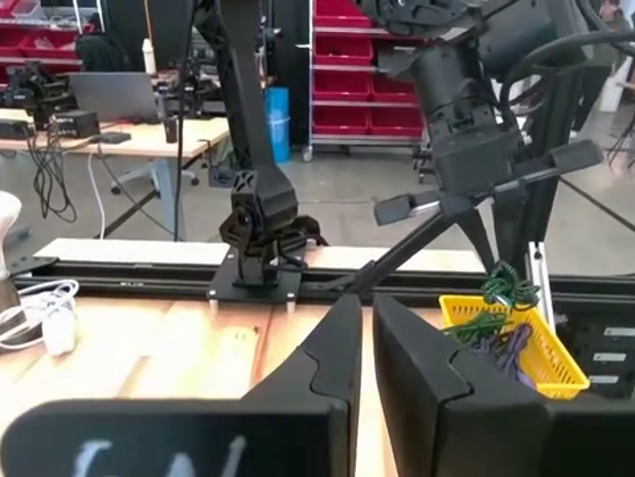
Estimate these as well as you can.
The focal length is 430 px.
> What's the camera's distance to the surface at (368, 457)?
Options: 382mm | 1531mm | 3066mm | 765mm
382mm
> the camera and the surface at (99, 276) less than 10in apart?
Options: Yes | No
No
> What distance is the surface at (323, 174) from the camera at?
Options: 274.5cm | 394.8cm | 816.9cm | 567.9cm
394.8cm
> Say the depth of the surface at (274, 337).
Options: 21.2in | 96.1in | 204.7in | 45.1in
21.2in
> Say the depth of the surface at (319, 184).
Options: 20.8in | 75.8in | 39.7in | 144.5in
144.5in
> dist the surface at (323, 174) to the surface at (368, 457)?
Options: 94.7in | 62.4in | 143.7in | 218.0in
143.7in
